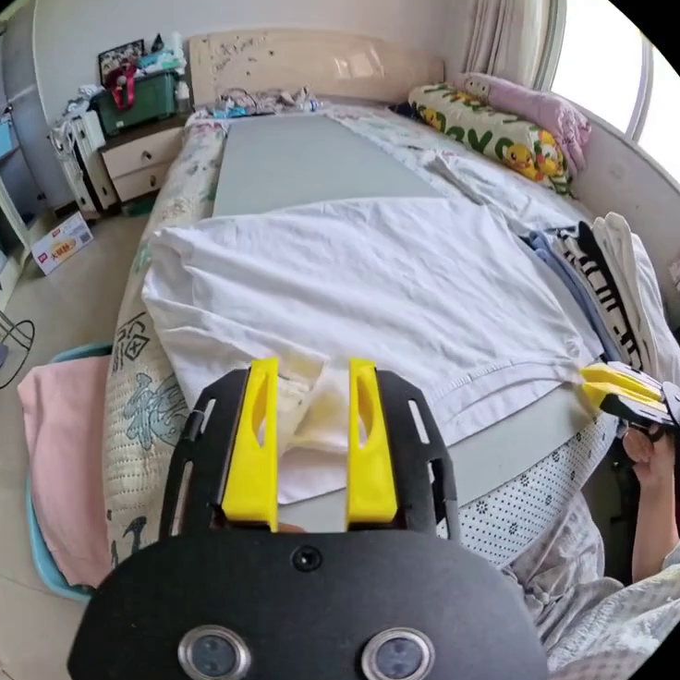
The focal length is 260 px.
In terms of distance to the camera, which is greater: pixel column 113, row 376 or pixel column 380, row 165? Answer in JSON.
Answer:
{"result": "pixel column 380, row 165"}
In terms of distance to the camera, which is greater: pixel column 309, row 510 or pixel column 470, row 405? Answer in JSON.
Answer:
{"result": "pixel column 470, row 405"}
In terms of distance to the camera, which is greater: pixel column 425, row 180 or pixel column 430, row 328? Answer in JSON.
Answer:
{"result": "pixel column 425, row 180"}
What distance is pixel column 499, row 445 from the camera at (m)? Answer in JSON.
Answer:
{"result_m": 0.227}
